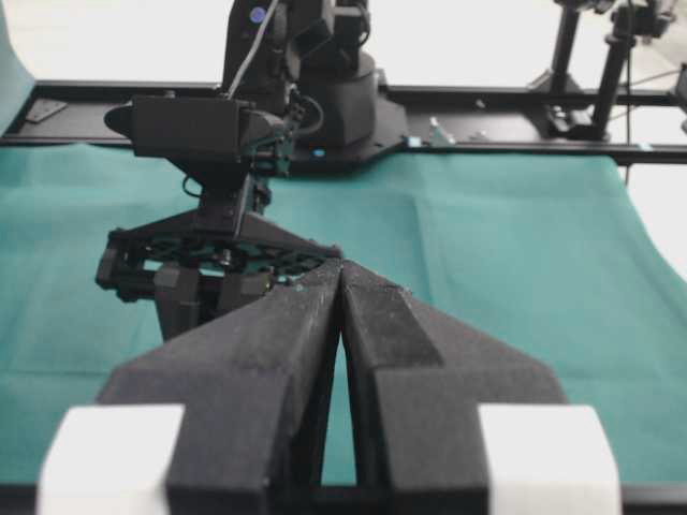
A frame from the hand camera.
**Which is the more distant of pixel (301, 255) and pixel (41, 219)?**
Pixel (41, 219)

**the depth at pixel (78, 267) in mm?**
564 mm

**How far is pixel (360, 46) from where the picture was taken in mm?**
656 mm

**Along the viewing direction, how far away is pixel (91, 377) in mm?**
472 mm

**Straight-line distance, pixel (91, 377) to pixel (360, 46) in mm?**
390 mm

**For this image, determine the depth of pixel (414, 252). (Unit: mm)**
584 mm

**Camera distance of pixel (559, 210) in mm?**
642 mm

